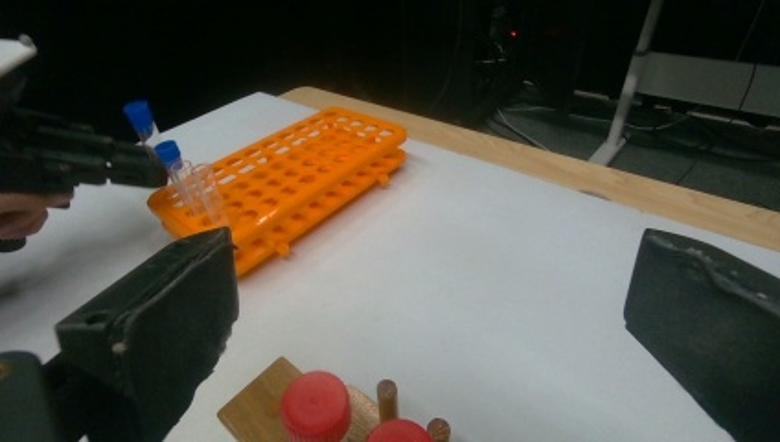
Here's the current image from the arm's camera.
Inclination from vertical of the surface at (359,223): 90°
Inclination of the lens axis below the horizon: 39°
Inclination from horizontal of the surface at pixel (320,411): 6°
